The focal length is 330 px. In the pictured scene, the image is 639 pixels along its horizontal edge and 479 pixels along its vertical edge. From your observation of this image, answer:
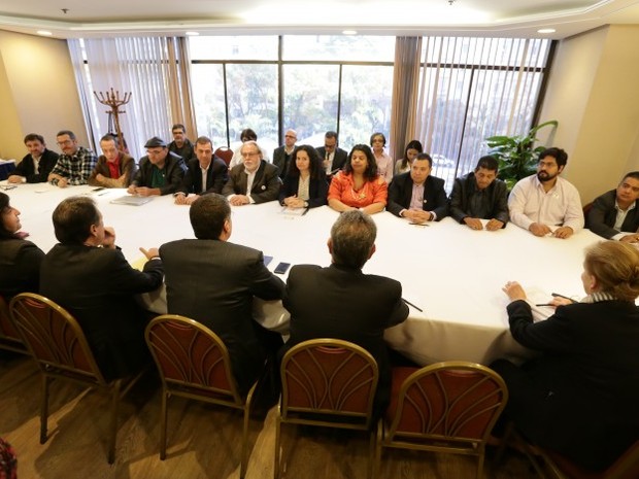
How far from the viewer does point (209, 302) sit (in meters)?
1.38

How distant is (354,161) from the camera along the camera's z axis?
2748mm

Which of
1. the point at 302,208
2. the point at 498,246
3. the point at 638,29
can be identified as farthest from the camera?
the point at 638,29

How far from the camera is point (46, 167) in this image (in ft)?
12.2

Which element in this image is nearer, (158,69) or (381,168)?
(381,168)

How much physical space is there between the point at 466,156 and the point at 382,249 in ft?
13.2

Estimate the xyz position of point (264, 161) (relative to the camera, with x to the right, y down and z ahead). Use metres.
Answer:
(-0.51, -0.73, 3.11)

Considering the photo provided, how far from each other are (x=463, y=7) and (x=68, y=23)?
5326 mm

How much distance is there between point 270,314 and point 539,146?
4.65 metres

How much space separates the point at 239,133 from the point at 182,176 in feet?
9.70

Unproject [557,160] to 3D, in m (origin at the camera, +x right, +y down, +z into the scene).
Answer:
(1.88, -0.63, 2.63)

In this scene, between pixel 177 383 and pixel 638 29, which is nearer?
pixel 177 383

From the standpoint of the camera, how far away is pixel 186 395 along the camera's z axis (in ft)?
4.91

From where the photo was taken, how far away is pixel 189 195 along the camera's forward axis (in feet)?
9.86

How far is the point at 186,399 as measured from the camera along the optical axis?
192cm

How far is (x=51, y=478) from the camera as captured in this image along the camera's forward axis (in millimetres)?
1481

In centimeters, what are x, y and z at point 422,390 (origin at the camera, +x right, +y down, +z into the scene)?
(35, 52, 114)

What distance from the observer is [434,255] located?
1969mm

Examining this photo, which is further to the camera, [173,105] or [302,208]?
[173,105]

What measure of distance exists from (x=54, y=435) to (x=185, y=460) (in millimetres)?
708

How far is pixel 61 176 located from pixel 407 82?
4.60m

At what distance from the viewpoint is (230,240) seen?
82.4 inches

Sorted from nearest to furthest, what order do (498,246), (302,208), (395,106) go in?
(498,246) < (302,208) < (395,106)
